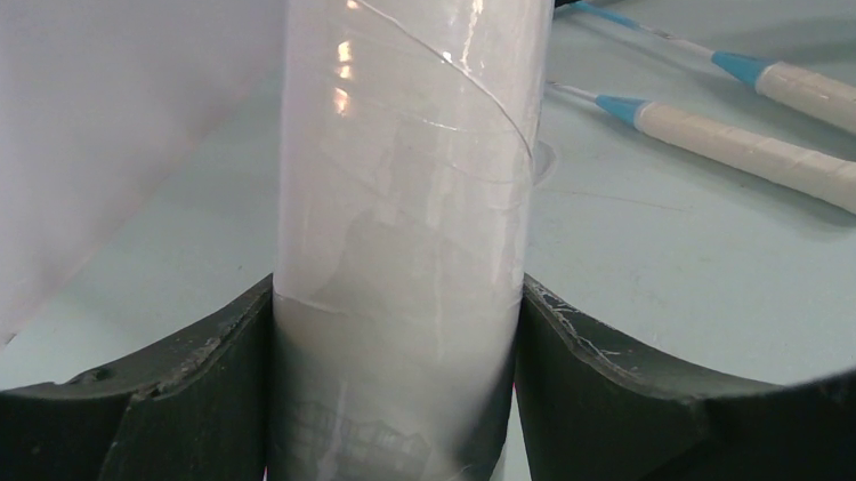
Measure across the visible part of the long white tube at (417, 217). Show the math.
Actual size ≈ 5.0 cm
Edges: (281, 209), (525, 224)
Size in pixels = sqrt((525 - 281)^2 + (224 - 209)^2) = 244 px
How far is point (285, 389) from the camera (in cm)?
10.6
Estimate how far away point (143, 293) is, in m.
0.505
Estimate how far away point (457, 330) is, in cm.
9.7
